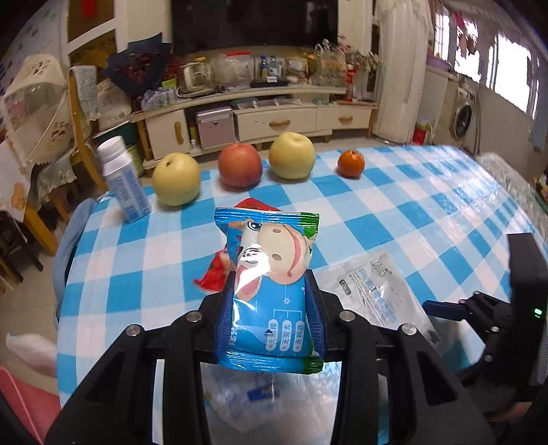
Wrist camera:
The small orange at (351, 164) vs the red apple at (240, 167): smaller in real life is the small orange.
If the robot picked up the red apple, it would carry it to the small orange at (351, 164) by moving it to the right in the frame.
